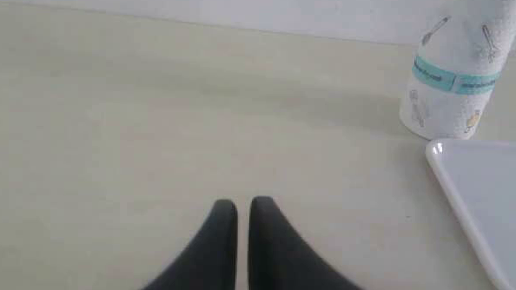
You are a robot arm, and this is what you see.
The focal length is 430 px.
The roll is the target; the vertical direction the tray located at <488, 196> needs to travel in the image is up.
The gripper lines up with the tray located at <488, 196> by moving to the right.
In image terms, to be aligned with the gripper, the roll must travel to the left.
